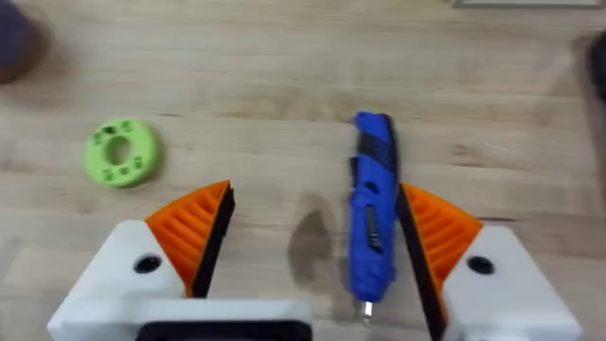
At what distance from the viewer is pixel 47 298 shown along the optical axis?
41.2 centimetres

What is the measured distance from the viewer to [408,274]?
382 millimetres

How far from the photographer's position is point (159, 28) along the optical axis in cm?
48.5

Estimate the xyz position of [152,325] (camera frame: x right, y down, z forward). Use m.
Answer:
(-0.048, 0.050, 0.107)

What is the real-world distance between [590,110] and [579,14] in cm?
13.1

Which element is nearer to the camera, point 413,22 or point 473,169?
point 473,169

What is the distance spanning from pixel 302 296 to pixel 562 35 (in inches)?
17.76

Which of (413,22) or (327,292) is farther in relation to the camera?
(413,22)

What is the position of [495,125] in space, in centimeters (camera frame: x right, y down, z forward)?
(22.5, -4.8, 41.2)

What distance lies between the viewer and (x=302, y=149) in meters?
0.43

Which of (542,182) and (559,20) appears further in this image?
(559,20)

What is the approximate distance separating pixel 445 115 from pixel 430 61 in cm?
7.5

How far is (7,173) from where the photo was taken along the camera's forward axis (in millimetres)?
454

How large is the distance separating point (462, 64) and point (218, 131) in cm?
31.9

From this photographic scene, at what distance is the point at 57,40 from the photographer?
495 mm

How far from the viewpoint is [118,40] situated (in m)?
0.49

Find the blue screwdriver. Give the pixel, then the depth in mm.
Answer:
(372, 208), 360 mm

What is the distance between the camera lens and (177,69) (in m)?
0.47
